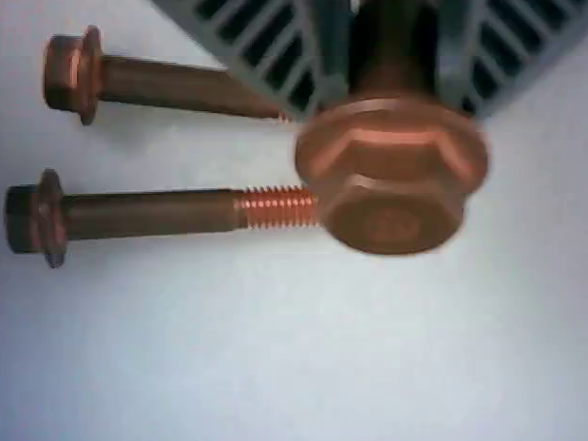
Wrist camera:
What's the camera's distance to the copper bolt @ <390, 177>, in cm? 6.7cm
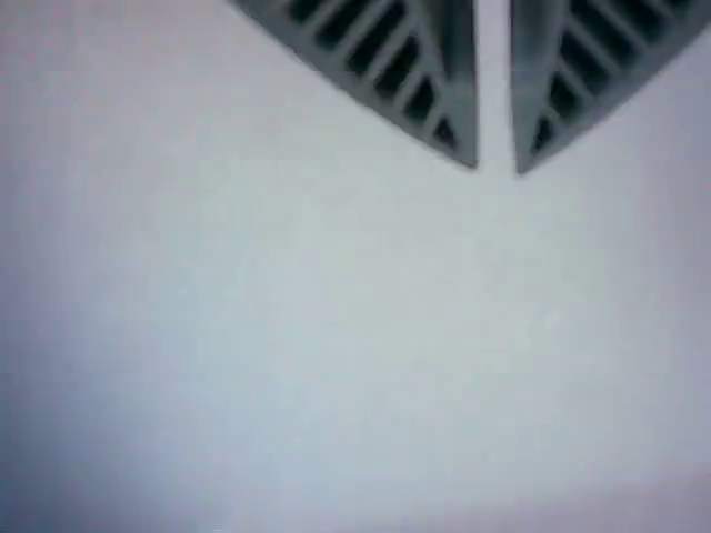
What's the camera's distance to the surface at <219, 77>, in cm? 34.9cm
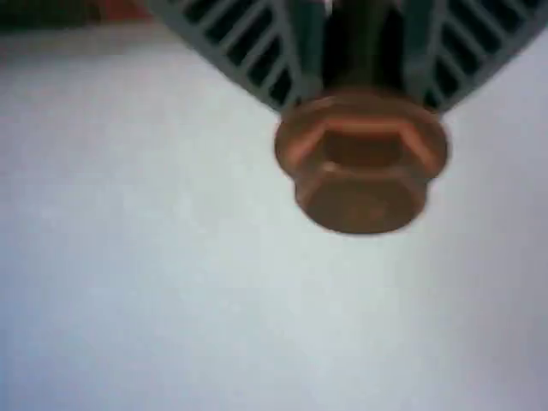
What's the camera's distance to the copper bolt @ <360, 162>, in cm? 6.5cm
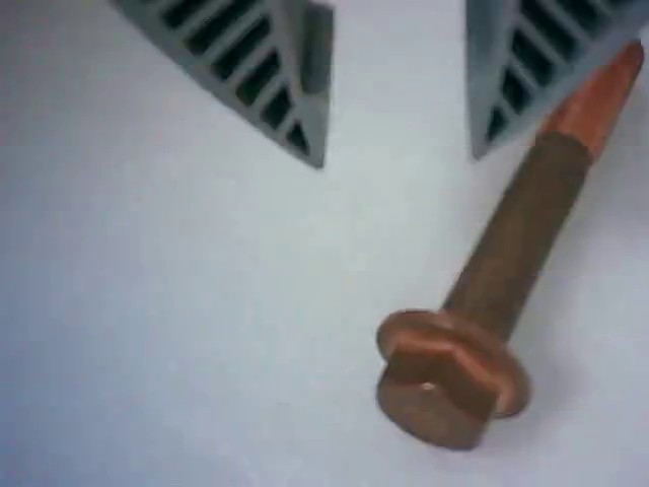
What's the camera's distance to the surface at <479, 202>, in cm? 17.6cm
